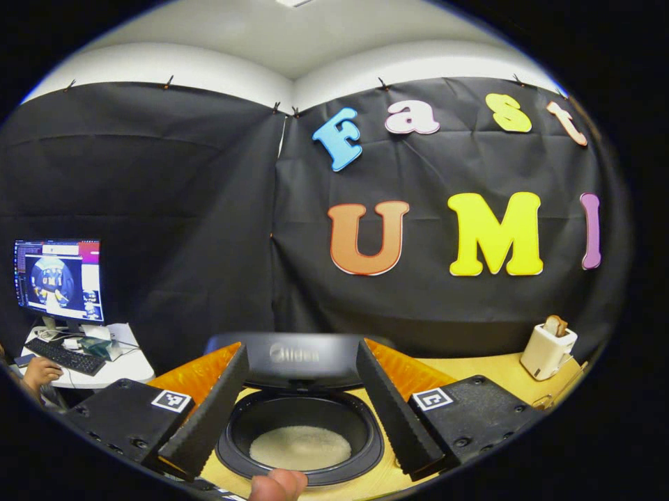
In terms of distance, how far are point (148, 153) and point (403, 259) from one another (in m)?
1.029

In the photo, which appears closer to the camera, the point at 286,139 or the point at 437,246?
the point at 437,246

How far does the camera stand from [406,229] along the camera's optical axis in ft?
2.328

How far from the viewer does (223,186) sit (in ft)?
2.628

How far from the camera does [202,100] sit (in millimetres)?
638

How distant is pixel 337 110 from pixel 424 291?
0.953 metres

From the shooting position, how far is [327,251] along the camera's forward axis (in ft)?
2.739

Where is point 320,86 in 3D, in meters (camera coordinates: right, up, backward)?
(-0.039, 1.181, -1.037)

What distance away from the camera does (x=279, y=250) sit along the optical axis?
35.91 inches

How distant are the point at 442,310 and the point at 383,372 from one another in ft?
2.082

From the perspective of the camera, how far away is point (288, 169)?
3.116ft

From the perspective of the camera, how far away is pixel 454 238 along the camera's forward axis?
621 millimetres

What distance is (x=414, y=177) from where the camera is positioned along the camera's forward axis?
0.701m

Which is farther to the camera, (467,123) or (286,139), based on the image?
(286,139)

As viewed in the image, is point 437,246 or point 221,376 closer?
point 221,376

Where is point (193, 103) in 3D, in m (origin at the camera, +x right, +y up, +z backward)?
(-0.583, 0.748, -0.609)

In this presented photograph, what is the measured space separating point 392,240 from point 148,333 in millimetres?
1029

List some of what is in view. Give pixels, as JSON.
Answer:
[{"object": "monitor", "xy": [60, 278]}, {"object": "rice cooker", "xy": [300, 435]}]
